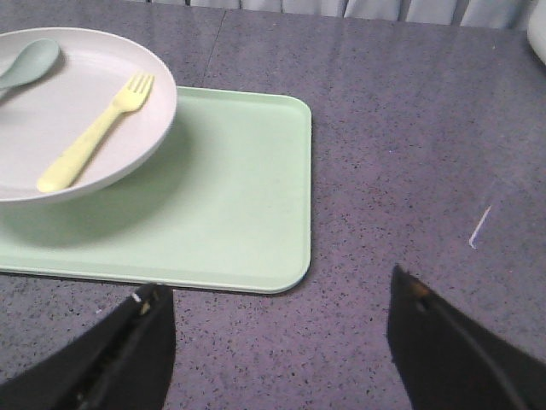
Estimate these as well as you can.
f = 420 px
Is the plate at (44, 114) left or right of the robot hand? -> Compared with the jaws, the plate at (44, 114) is off to the left.
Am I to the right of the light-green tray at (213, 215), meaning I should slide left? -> yes
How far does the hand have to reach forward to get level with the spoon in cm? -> Projected onto the approach axis, the distance from the fingertips to the spoon comes to 35.2 centimeters.
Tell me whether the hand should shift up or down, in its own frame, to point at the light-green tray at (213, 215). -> To aim directly at the light-green tray at (213, 215), the end effector must shift, in its own frame, down.
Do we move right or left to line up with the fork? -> The side of the gripper that the fork is on is the left.
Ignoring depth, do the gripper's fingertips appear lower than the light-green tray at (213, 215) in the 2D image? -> Yes.
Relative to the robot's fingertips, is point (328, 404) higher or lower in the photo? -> In the photo, point (328, 404) appears lower than the robot's fingertips.
